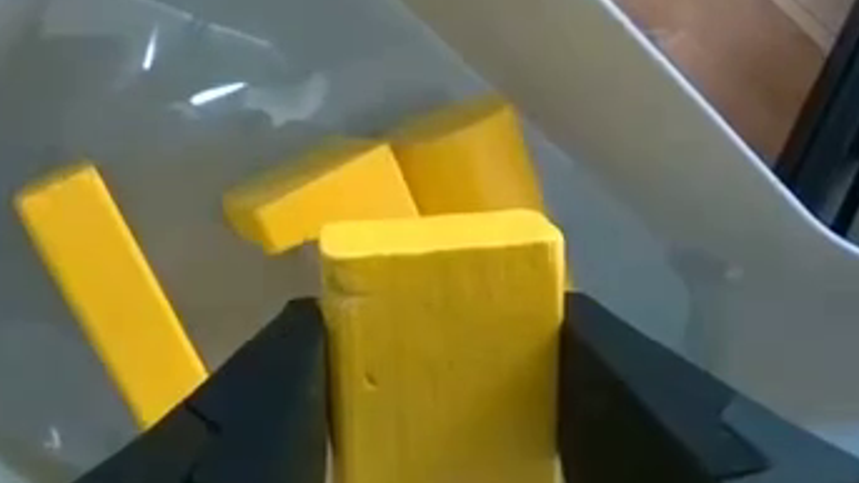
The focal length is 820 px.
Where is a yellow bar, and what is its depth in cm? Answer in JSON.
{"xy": [83, 241], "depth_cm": 13.6}
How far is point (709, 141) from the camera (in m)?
0.154
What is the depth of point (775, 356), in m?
0.194
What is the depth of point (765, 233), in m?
0.174
